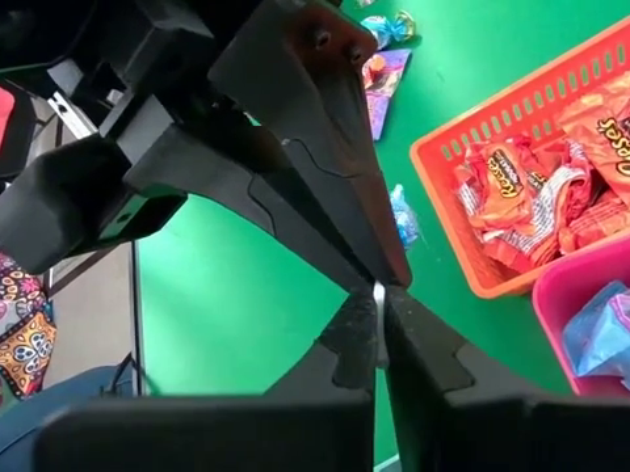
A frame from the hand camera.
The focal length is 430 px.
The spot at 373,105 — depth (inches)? About 14.8 in
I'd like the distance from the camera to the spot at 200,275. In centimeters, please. About 43.0 cm
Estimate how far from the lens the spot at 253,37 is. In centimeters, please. About 10.3 cm
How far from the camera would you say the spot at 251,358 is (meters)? About 0.356 m
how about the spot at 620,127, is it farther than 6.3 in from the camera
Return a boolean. True
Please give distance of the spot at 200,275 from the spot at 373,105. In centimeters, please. About 23.3 cm
